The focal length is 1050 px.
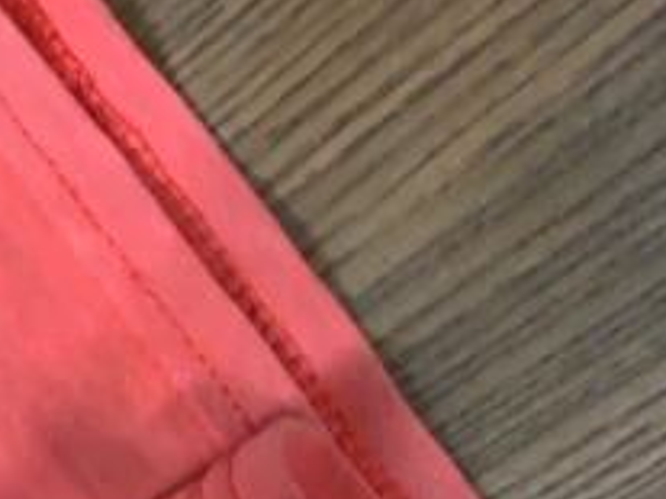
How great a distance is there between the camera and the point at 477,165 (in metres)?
0.146

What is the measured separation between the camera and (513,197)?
146 mm

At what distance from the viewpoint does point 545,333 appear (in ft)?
0.488

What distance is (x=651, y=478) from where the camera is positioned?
151 mm

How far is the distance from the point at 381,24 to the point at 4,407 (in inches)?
3.11

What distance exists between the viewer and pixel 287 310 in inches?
5.87

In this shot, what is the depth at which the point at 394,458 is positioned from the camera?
0.151 metres

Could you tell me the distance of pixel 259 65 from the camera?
0.145 meters

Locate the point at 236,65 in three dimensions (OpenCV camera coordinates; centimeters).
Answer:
(-1.4, -2.6, 14.5)

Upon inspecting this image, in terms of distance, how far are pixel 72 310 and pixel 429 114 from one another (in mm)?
58

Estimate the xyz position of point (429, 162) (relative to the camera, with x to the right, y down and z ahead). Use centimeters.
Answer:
(1.3, -1.2, 14.6)

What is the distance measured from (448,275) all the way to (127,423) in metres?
0.051

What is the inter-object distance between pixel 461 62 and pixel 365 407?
49 millimetres

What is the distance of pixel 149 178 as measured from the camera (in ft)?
0.484

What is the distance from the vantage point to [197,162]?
5.77 inches

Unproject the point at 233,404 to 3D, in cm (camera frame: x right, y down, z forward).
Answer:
(-1.5, 2.2, 15.2)

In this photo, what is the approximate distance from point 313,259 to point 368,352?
0.049 ft

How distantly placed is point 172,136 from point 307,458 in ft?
0.161
